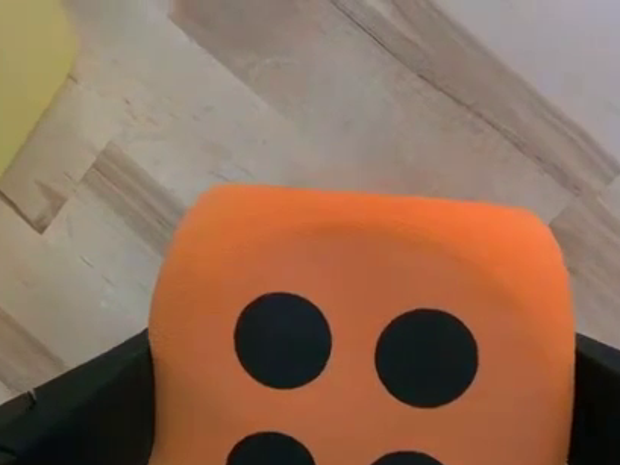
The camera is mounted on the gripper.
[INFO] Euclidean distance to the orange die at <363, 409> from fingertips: 0.9 inches
